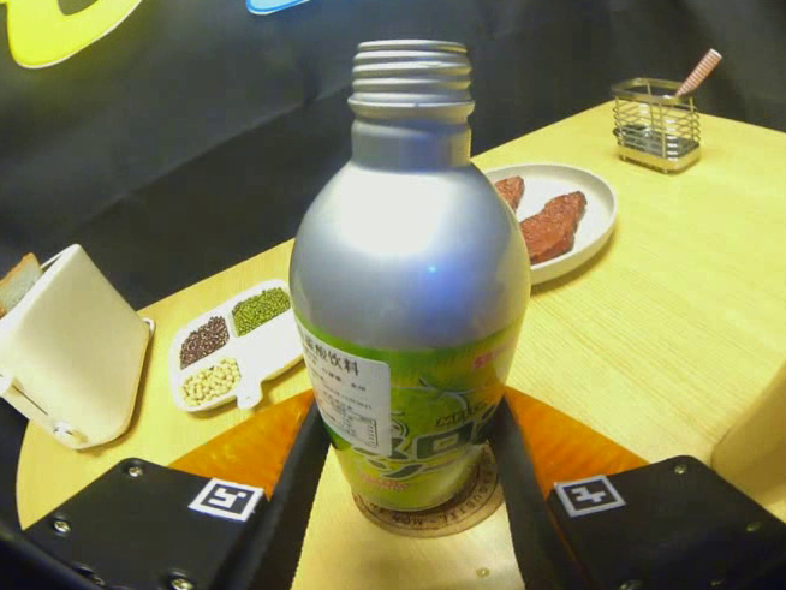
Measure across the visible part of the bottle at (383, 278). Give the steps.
Physical span ≈ 5.6 cm
Opposite edges: (290, 263), (526, 302)
Apparent span = √((526 − 290)² + (302 − 263)²) = 239 px
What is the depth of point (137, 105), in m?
0.406
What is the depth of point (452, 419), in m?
0.096
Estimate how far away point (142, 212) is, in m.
0.458
